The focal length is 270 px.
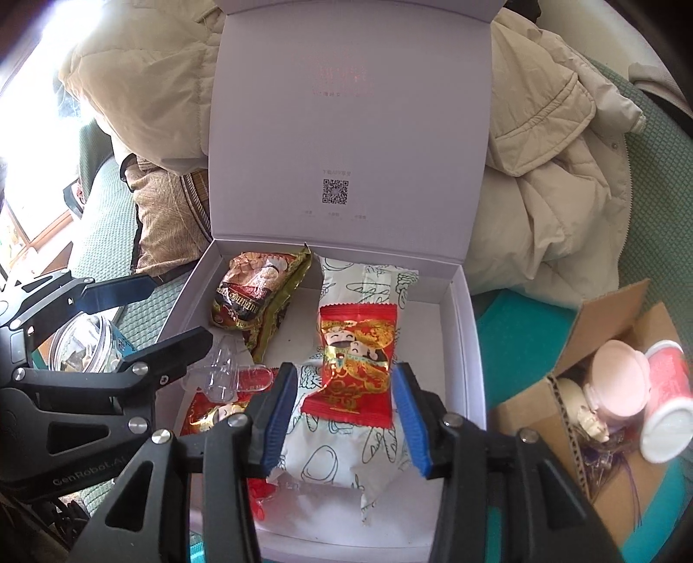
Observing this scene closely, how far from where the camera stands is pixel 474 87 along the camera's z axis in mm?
134

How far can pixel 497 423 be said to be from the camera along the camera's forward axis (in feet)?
0.47

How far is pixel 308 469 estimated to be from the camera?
12.2 cm

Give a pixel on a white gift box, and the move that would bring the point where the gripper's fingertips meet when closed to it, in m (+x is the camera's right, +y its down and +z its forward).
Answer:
[470,347], offset (0.088, -0.003, 0.041)

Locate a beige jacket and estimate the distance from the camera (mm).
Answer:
(549, 181), 181 mm

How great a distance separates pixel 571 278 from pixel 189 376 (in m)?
0.39

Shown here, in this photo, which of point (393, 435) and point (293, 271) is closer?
point (393, 435)

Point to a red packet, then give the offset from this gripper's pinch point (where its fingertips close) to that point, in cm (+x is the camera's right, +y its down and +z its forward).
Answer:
(355, 354), offset (0.6, -0.3, 2.8)

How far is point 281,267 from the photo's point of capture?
0.20 metres

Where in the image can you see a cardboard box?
[606,329]

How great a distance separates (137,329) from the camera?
22.2 cm

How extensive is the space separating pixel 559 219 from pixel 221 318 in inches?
12.31

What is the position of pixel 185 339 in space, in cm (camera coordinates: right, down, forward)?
(-7.5, 1.9, 10.9)

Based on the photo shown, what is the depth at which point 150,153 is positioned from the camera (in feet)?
0.54

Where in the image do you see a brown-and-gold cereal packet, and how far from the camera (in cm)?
(255, 299), 18.6 cm

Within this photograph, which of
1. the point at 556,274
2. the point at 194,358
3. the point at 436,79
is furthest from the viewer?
the point at 556,274

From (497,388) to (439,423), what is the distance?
166mm

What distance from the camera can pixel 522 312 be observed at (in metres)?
0.24

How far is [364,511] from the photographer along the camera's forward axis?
110 mm

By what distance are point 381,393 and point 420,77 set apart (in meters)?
0.22

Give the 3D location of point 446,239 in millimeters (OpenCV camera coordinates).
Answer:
(82, -48, 198)

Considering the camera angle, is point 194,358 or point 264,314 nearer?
point 194,358
